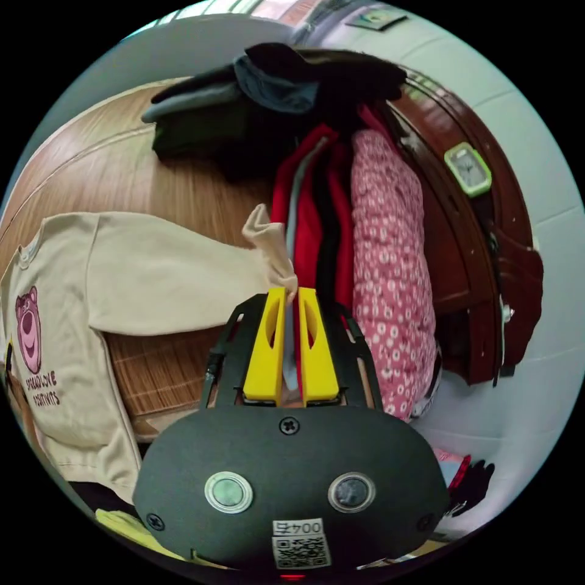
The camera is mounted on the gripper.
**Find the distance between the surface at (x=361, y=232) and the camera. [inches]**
10.8 inches.

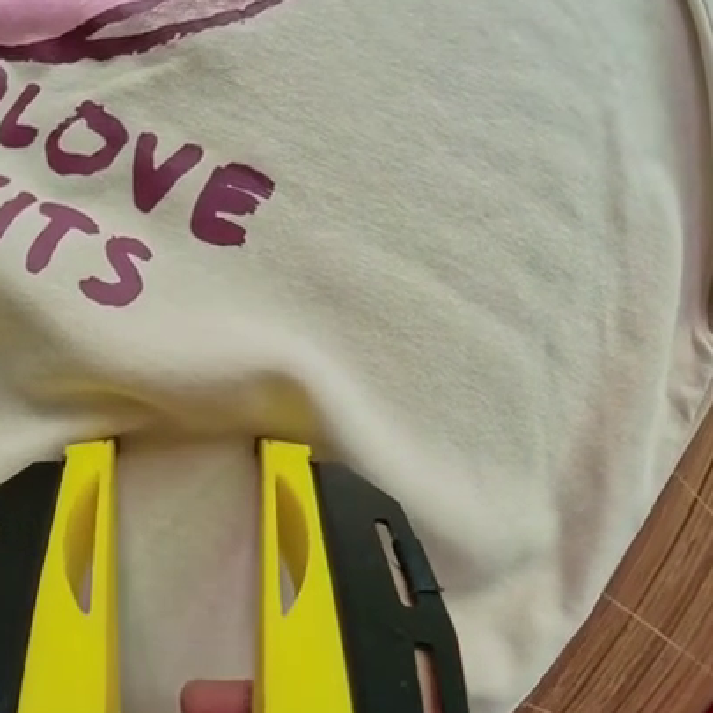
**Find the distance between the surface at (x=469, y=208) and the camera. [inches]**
6.5 inches.

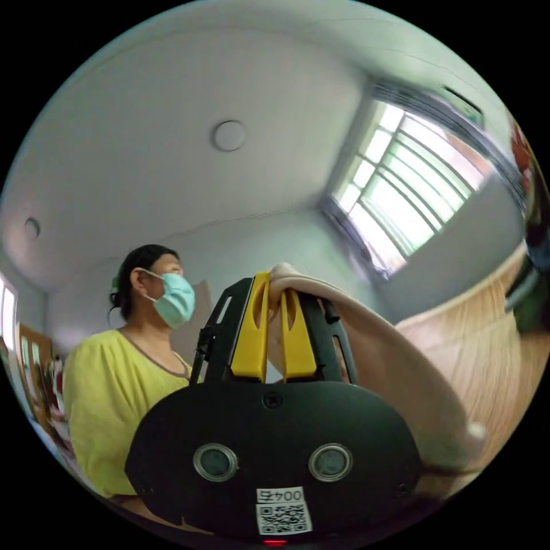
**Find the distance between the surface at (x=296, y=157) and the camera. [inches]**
73.2 inches.

